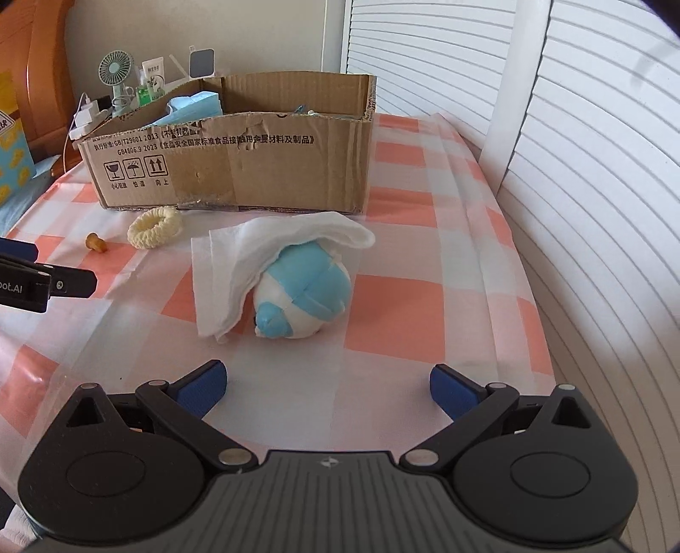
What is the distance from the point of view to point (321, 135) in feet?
0.62

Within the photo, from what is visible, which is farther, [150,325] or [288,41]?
[288,41]

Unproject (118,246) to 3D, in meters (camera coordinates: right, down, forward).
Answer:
(-0.174, -0.038, 0.216)

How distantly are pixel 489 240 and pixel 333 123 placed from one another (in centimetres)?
14.9

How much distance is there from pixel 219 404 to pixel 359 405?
6.7 centimetres

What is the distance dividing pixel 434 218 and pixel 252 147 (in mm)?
150

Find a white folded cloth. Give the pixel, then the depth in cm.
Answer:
[238,272], 14.6 cm

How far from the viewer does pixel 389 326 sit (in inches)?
6.71

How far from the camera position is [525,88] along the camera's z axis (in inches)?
9.61

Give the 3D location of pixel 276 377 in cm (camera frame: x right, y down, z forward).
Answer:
(-2.6, 4.2, 15.0)

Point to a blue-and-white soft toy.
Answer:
[304,300]

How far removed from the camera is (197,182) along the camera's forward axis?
22.3cm

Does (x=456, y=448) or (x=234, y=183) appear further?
(x=234, y=183)

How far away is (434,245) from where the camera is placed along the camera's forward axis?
0.22m

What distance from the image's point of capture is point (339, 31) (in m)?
0.76

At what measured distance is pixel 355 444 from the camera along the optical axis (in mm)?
128

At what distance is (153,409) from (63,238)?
0.28m

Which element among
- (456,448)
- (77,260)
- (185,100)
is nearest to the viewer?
(456,448)

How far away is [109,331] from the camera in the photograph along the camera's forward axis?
0.532ft
